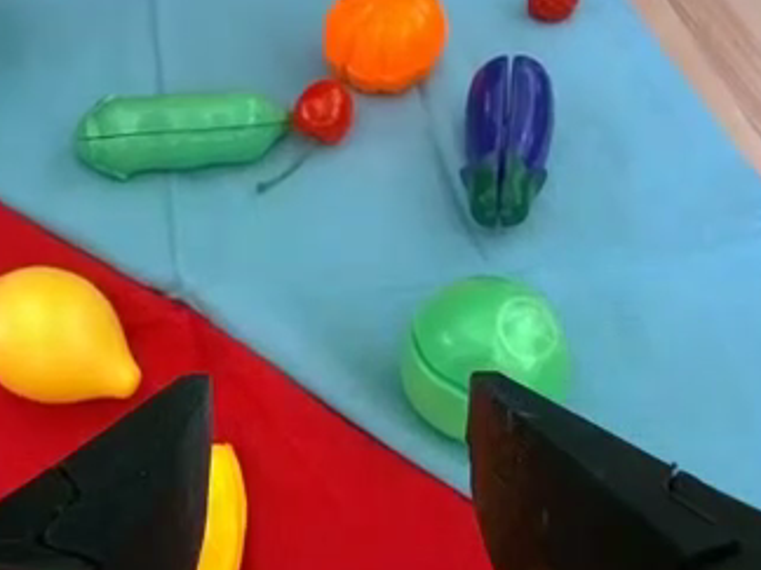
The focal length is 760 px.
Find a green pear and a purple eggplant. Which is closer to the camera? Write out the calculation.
Green pear: pixel (487, 348), depth ≈ 21.3 cm
Purple eggplant: pixel (506, 109), depth ≈ 28.1 cm
Comparison: 21.3 < 28.1
Closer to the camera: green pear
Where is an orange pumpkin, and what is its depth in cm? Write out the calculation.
Location: (384, 31)
Edges: (325, 34), (447, 34)
Span in the image = 447 − 325 = 122 px
Real span ≈ 5.1 cm
Depth = focal length × real span / span in the image = 760 × 5.1 / 122 = 31.8 cm
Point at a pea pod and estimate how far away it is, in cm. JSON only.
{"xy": [179, 134], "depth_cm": 29.8}
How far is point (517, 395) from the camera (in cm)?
9.6
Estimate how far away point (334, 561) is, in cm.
21.6
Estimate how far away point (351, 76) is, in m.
0.33
